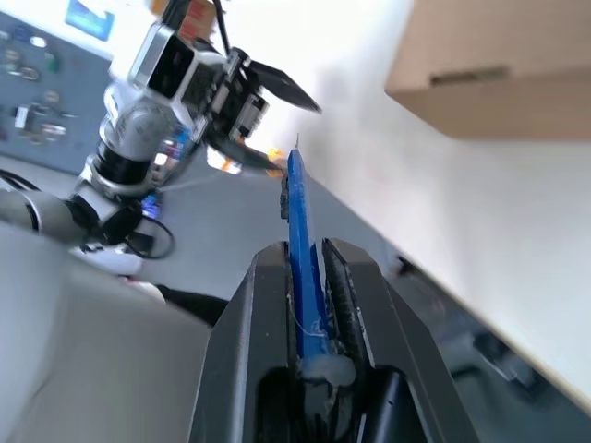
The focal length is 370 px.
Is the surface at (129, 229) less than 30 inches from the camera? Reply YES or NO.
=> YES
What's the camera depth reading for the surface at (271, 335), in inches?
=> Approx. 2.4 inches
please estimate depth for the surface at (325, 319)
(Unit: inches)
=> Approx. 2.7 inches
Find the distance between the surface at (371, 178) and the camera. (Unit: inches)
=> Approx. 10.5 inches
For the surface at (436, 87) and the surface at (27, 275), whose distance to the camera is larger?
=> The surface at (27, 275)
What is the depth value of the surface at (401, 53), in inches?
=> Approx. 7.5 inches
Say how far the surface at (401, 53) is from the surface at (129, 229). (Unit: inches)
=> Approx. 12.8 inches
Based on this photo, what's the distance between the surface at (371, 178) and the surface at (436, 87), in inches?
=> Approx. 4.0 inches
